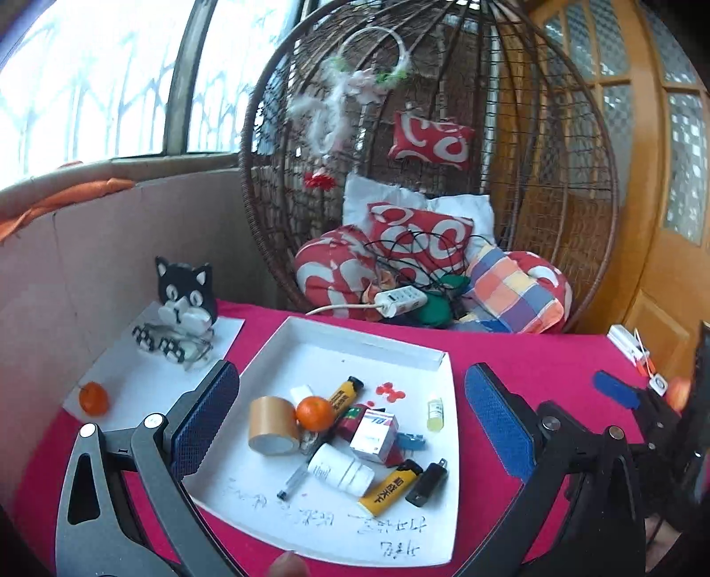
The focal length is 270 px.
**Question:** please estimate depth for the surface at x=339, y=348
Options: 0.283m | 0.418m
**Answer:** 0.418m

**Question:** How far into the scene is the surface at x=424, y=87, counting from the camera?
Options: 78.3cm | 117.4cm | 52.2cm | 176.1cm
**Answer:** 78.3cm

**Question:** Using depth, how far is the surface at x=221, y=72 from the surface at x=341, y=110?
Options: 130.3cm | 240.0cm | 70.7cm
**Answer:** 70.7cm

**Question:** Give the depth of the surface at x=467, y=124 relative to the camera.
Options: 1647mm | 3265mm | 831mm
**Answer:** 831mm

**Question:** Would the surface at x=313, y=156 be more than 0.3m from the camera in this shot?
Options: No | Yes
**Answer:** Yes

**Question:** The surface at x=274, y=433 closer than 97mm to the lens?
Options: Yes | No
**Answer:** No

